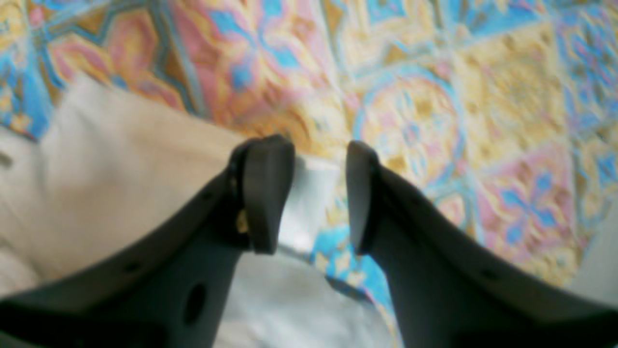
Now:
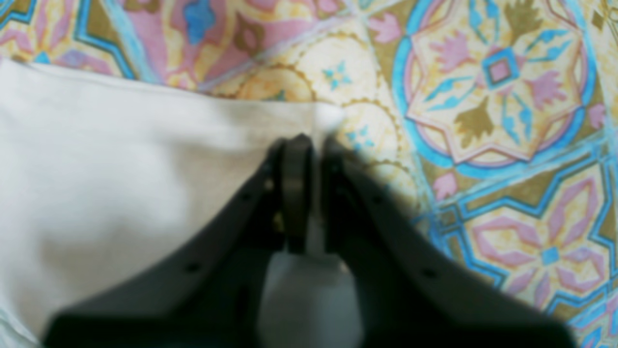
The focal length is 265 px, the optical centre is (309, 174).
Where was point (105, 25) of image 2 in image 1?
[177, 70]
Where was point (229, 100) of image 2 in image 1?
[254, 131]
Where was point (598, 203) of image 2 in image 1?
[458, 216]
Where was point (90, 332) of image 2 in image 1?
on the gripper
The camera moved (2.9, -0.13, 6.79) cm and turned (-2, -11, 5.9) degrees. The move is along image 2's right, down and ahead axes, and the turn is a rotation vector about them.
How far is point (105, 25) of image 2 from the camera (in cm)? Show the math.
Same point in image 1: (177, 70)
Lens distortion: small
With the camera's turn undone = (177, 70) rotated by (2, 11, -5.9) degrees = (225, 78)
Parallax in x = 225 - 105 = 120 px
Pixels from centre = 225 - 309 = -84 px
Depth = (focal length × move right - pixels from centre × move ahead) / parallax = (265 × 2.9 - (-84) × 6.79) / 120 = (768.5 - (-570.36)) / 120 = 1338.86 / 120 = 11.2 cm
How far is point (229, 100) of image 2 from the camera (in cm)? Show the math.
Same point in image 1: (254, 131)
Lens distortion: small
With the camera's turn undone = (254, 131) rotated by (2, 11, -5.9) degrees = (301, 126)
Parallax in x = 301 - 229 = 72 px
Pixels from centre = 301 - 309 = -8 px
Depth = (focal length × move right - pixels from centre × move ahead) / parallax = (265 × 2.9 - (-8) × 6.79) / 72 = (768.5 - (-54.32)) / 72 = 822.82 / 72 = 11.4 cm
